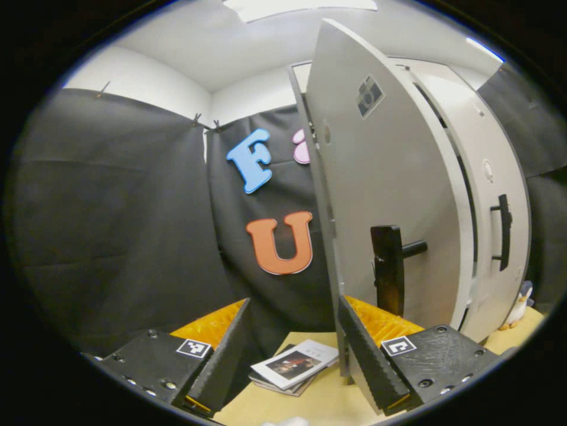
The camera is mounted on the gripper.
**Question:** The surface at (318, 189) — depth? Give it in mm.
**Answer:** Maybe 327 millimetres.

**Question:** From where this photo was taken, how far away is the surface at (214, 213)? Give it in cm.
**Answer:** Its depth is about 95.2 centimetres.

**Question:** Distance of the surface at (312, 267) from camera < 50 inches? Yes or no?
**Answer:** Yes

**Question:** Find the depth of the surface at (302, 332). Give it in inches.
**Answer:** Roughly 32.1 inches from the viewpoint.

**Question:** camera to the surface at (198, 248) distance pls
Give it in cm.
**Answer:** It's 79.6 centimetres away.

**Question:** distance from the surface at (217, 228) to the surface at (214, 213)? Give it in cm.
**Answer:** Roughly 8.9 centimetres in a straight line.

